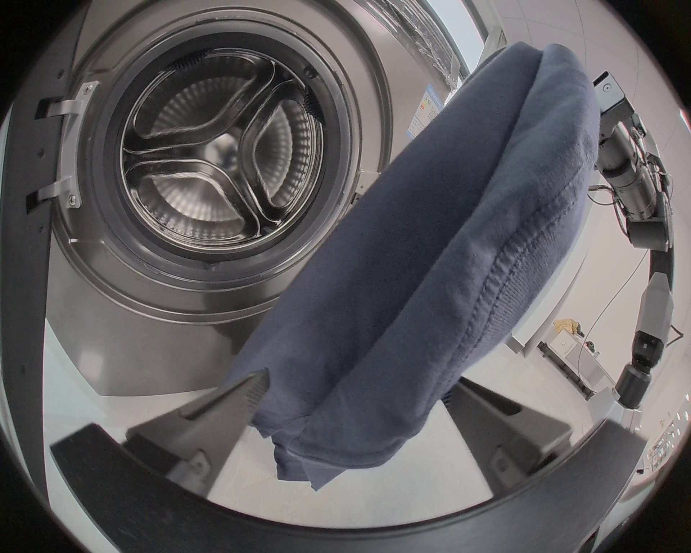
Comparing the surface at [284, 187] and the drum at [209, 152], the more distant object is the surface at [284, 187].
